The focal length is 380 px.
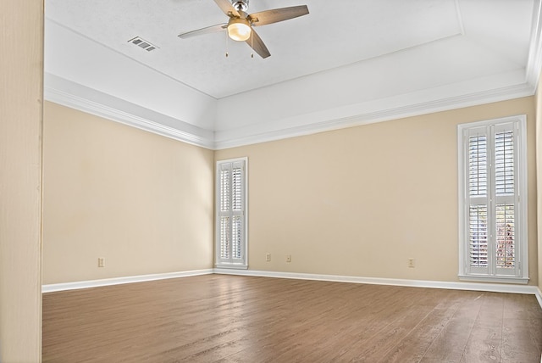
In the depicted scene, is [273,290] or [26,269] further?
[273,290]

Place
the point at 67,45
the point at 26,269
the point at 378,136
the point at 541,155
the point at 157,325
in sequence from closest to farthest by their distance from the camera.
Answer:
1. the point at 26,269
2. the point at 157,325
3. the point at 541,155
4. the point at 67,45
5. the point at 378,136

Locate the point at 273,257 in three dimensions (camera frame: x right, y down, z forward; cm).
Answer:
(4, 152, 759)

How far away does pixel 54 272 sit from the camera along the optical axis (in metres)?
5.40

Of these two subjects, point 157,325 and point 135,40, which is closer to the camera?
point 157,325

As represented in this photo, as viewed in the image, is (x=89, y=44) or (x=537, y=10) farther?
(x=89, y=44)

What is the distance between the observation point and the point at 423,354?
2.57 m

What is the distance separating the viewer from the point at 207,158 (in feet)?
27.8

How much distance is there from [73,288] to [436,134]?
6037 millimetres

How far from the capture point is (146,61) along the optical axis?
241 inches

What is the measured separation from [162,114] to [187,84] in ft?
2.53

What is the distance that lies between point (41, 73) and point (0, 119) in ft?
0.74

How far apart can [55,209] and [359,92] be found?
518 centimetres

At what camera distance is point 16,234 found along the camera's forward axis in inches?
48.8

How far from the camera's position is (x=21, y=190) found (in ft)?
4.14

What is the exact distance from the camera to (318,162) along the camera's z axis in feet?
23.6

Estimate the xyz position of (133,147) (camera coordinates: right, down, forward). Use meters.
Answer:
(-2.48, -0.62, 6.81)

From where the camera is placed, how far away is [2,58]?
1234 mm

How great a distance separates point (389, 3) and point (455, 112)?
2.18 m

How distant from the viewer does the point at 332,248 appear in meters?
6.85

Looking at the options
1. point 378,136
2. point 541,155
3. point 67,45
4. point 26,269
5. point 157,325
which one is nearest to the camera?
point 26,269

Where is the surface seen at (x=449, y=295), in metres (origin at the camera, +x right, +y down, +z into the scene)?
(2.38, 1.52, 5.05)

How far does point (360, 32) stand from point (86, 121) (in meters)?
4.42
